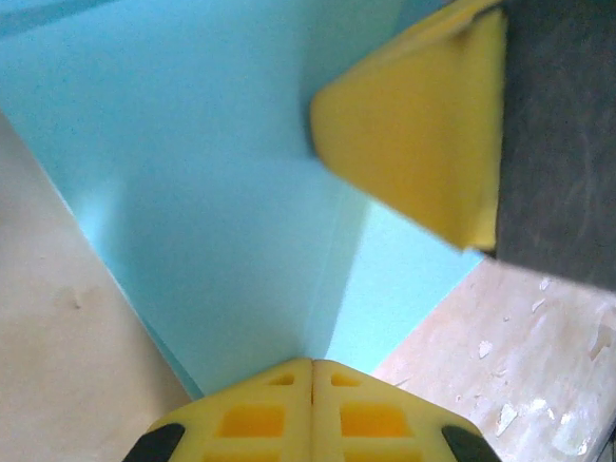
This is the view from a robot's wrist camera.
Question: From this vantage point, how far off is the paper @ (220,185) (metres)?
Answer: 0.07

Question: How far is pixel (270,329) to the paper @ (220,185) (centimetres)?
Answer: 3

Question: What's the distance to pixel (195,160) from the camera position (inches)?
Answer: 3

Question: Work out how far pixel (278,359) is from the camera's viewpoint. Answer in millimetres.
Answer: 90

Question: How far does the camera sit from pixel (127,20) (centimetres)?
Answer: 6

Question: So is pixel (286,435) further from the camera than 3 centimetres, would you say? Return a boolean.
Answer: True

